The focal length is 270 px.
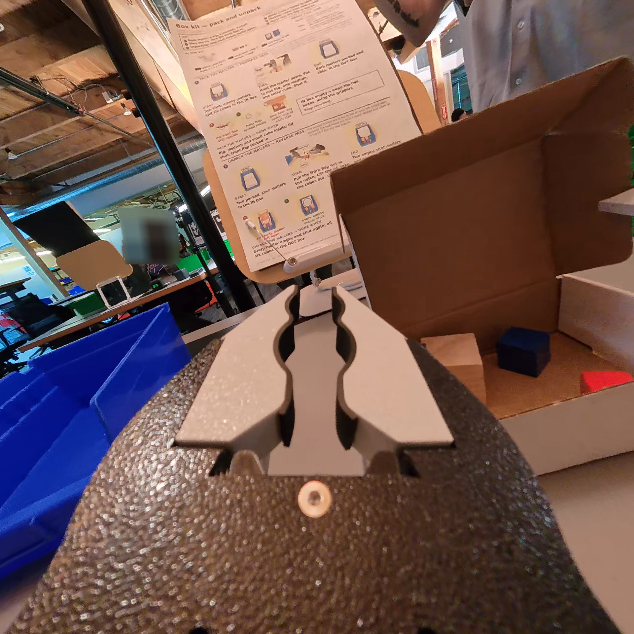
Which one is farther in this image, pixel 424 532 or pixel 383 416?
pixel 383 416

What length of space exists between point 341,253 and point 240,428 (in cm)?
32.2

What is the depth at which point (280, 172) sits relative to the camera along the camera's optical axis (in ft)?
1.249

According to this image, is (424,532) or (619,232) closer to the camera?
(424,532)

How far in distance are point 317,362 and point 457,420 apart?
0.832 ft

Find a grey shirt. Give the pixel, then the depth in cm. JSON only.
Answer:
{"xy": [548, 48], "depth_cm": 54.8}

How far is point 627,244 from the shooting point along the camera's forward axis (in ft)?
0.527

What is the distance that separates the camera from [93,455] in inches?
12.01

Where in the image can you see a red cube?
[604, 380]

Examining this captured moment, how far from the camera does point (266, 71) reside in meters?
0.399

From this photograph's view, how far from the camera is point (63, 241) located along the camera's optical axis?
1.487m

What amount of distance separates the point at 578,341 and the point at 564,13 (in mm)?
724

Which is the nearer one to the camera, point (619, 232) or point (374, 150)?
point (619, 232)

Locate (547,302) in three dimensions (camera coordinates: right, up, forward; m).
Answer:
(0.187, 0.012, 0.215)

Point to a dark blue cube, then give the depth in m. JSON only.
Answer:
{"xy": [523, 350], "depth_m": 0.194}

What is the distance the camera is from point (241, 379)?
80 mm

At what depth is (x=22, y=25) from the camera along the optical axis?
2.803 meters

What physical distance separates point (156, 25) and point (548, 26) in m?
3.996

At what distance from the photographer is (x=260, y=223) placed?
37.8 cm

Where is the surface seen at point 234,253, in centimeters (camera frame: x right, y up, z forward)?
(-11.7, 9.1, 38.0)

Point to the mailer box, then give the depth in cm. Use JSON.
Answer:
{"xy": [566, 432], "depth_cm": 13.1}

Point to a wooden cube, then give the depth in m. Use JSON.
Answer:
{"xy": [456, 357], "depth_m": 0.189}
